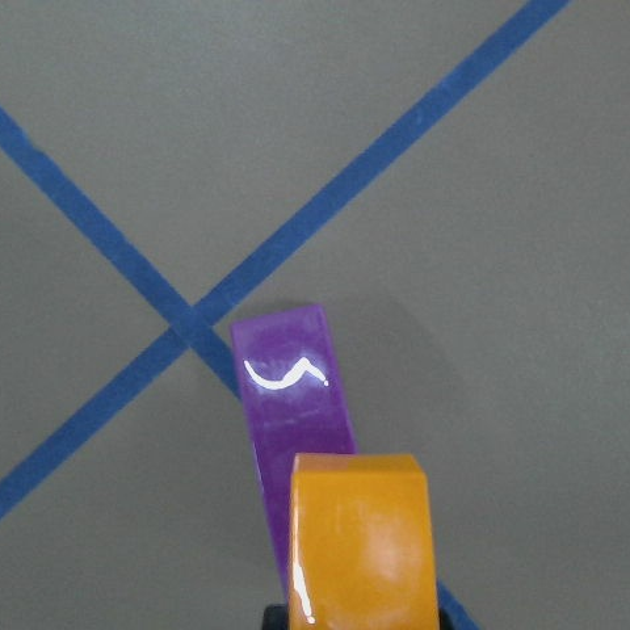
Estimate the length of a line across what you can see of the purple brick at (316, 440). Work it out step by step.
Actual size ≈ 3.0 cm
Edge pixels: (255, 454), (351, 433)
Size in pixels = sqrt((351 - 255)^2 + (454 - 433)^2) = 98 px
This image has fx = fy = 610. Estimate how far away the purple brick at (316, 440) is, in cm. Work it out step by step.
Distance = focal length * actual size / size in pixels = 610 * 3.0 / 98 = 18.7 cm
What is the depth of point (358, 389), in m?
0.214
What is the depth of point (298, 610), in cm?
13.1
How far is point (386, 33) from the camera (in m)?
0.213
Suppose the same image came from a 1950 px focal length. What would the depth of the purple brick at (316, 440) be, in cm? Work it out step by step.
Distance = focal length * actual size / size in pixels = 1950 * 3.0 / 98 = 59.7 cm
